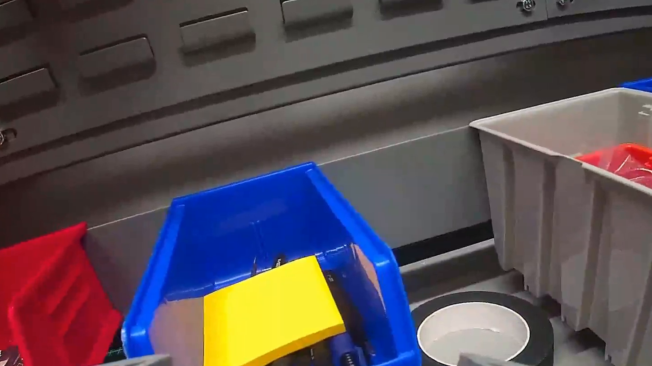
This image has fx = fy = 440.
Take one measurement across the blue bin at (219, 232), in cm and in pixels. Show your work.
Actual size: about 10.4 cm
Edges: (127, 354), (401, 280)
Size in the image = sqrt((401 - 127)^2 + (354 - 280)^2) = 284 px
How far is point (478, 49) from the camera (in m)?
0.34
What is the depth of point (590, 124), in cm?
33.4
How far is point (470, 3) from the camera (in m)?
0.32
